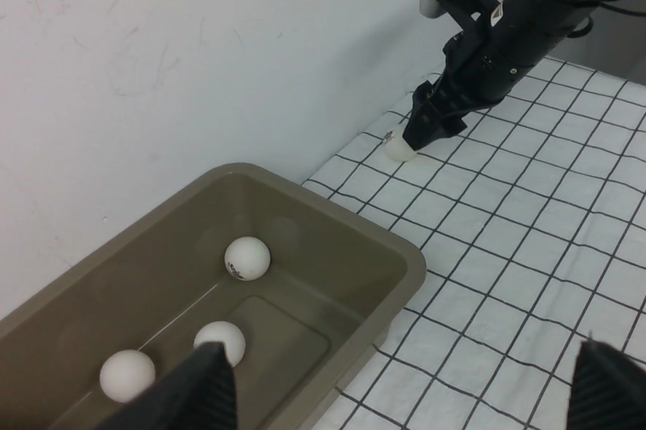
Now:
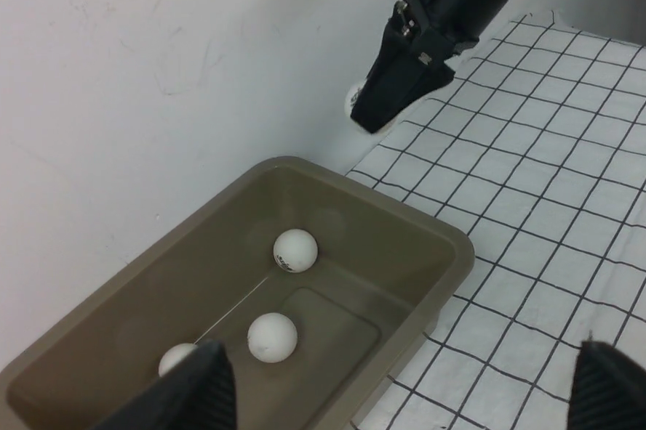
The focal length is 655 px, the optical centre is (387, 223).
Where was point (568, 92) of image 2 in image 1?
[523, 112]
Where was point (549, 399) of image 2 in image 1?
[494, 414]
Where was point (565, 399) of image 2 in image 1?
[509, 413]
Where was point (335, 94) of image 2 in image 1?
[296, 104]
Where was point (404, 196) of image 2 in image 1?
[359, 208]
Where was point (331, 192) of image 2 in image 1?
[285, 201]
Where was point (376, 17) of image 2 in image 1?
[343, 30]
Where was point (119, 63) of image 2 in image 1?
[71, 61]
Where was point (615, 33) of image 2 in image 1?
[571, 57]
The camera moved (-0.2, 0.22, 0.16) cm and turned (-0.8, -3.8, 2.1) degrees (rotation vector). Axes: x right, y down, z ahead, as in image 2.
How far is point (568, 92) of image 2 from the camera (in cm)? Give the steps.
Same point in image 1: (523, 112)
Lens distortion: small
Corrected for the turn = (523, 112) rotated by (0.8, 3.8, -2.1) degrees = (565, 95)
Shift in x = 565 - 568 = -3 px, too small to triangulate
Depth ≈ 76.6 cm
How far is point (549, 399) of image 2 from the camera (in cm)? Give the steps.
Same point in image 1: (494, 414)
Lens distortion: small
Corrected for the turn = (494, 414) rotated by (0.8, 3.8, -2.1) degrees = (546, 402)
Shift in x = 546 - 549 = -3 px, too small to triangulate
Depth ≈ 50.0 cm
